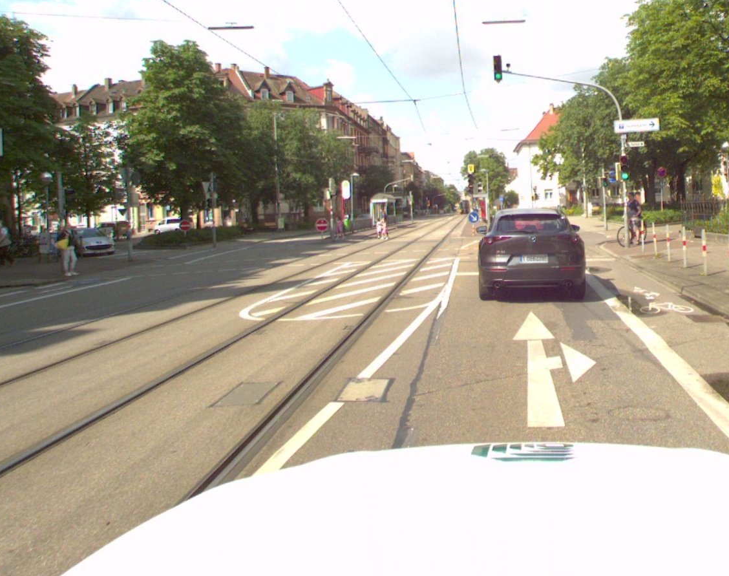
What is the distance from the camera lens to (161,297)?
1420cm

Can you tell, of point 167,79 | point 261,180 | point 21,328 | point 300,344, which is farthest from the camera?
point 261,180

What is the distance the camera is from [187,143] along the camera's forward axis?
43.2m

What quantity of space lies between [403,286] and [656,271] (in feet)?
17.7

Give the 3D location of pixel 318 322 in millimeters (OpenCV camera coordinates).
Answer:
(-526, 446, 9192)

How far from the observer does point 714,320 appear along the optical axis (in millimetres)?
7666

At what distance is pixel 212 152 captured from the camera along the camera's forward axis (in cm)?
4370

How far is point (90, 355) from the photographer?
8.14 metres

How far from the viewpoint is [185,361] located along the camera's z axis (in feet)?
24.4

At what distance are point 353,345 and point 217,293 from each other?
7.03m

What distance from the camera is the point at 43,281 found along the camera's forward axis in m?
21.4

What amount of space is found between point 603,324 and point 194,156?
136 ft

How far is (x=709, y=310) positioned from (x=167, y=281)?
46.1ft

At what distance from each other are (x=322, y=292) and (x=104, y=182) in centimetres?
5430

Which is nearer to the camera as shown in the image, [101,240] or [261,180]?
[101,240]

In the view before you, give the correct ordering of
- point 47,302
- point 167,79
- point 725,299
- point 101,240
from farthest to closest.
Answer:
point 167,79
point 101,240
point 47,302
point 725,299

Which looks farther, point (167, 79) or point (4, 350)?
point (167, 79)

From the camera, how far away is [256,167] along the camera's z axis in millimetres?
50513

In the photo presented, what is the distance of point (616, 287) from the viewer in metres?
11.1

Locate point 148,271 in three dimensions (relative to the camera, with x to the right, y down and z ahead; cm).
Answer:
(-671, -68, 2306)

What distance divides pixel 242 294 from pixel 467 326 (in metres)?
6.42

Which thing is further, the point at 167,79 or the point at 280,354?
the point at 167,79

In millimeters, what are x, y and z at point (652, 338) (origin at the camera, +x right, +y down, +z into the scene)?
(3287, 605, 6729)
